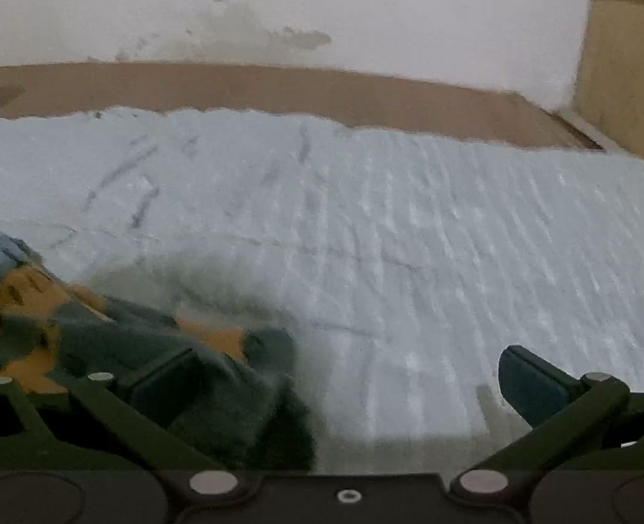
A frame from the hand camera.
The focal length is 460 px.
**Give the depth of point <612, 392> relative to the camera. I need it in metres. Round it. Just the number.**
0.08

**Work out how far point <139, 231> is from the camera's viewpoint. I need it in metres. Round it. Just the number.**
0.31

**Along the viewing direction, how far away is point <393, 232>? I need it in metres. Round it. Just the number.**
0.32

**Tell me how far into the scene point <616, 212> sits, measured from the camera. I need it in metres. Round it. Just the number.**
0.37

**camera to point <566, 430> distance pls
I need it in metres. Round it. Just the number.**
0.07

